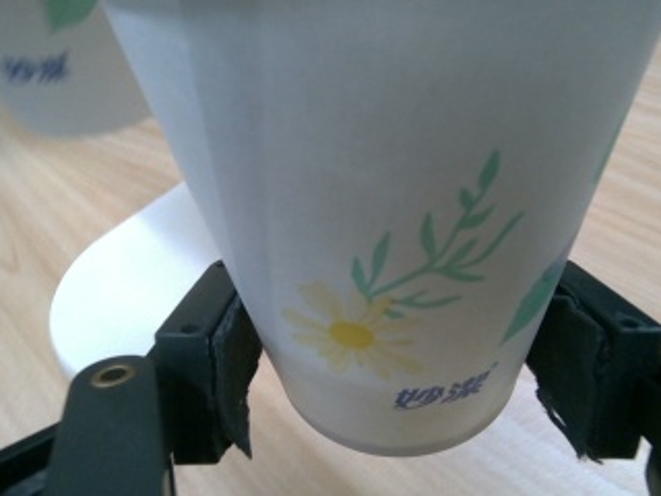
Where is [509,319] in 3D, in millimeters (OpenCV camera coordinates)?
(25, 10, 62)

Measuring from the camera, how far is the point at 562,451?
0.506ft

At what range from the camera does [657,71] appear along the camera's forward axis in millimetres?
306

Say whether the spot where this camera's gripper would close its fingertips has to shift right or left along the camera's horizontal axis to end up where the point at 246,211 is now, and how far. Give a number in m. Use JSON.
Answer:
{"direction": "left", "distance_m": 0.023}

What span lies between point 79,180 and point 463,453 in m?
0.25

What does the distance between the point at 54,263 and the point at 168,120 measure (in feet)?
0.71

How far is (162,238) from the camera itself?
0.22m

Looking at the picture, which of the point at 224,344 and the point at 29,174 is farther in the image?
the point at 29,174

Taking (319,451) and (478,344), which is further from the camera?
(319,451)

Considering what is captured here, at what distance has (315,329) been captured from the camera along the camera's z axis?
0.06 metres

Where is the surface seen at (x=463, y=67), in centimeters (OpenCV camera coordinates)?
(1.1, -1.4, 3.5)

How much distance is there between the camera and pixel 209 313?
0.247 feet

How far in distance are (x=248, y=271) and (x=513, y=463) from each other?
5.49 inches

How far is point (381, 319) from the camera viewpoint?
58 millimetres

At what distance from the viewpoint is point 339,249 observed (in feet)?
0.17

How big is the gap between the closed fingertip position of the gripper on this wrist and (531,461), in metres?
0.10

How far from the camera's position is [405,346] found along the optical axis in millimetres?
61

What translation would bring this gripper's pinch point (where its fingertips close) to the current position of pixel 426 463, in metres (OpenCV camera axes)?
(0.020, 0.067, 0.044)

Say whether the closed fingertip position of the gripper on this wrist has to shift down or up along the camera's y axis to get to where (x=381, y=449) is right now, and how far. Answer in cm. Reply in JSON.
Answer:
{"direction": "down", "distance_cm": 2.9}

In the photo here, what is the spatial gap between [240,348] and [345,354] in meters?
0.02

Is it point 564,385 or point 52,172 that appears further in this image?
point 52,172

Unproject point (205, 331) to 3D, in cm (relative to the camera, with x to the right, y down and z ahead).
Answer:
(-1.9, 1.3, 7.0)

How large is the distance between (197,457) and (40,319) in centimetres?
17.4

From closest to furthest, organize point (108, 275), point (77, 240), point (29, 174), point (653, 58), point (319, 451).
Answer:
point (319, 451) < point (108, 275) < point (77, 240) < point (29, 174) < point (653, 58)

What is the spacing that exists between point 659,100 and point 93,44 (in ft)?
1.08

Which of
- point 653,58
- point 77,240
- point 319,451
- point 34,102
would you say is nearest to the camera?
point 34,102

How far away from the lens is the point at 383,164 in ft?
0.14
